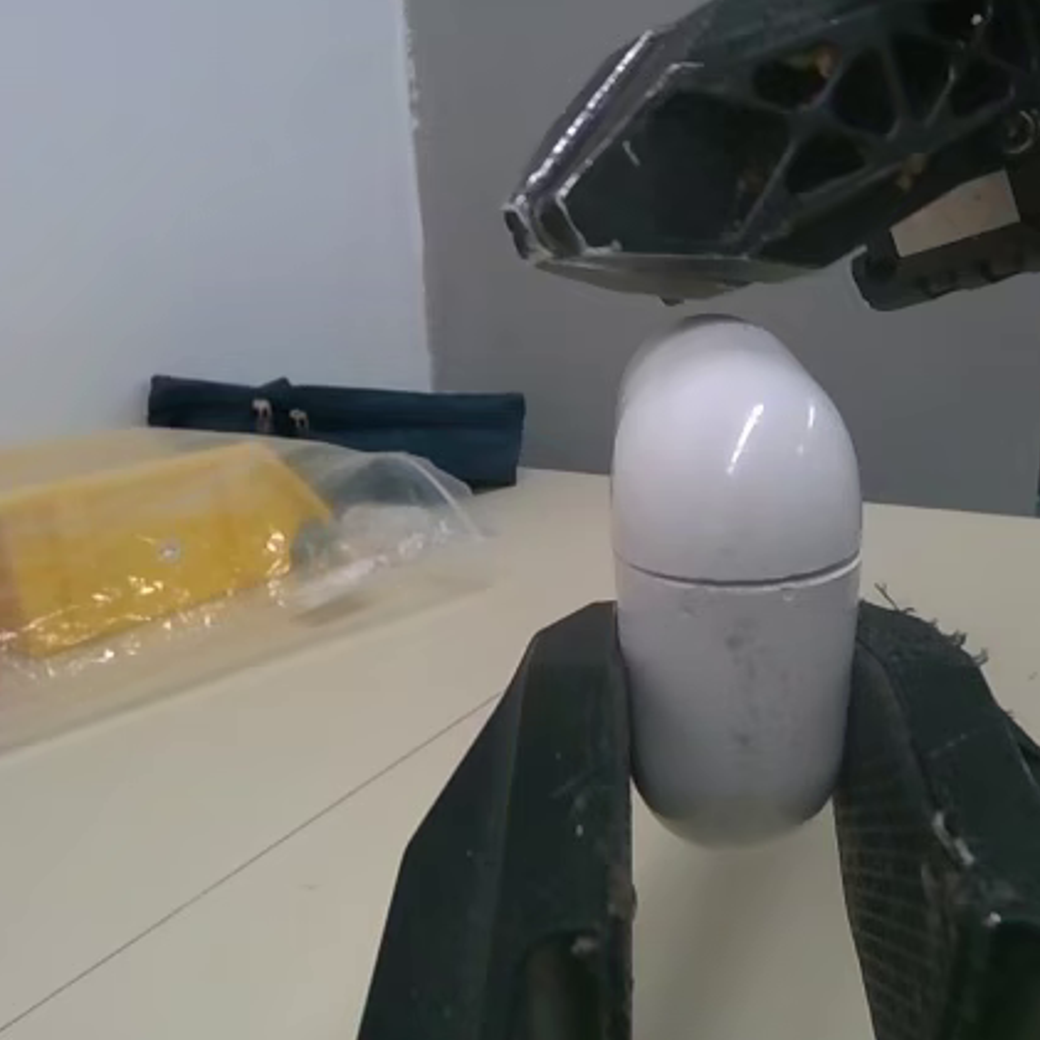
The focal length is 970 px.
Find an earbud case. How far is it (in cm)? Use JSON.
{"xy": [734, 611], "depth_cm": 7.4}
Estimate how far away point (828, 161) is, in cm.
9.9
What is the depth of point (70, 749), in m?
0.338
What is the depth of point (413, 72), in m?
0.864
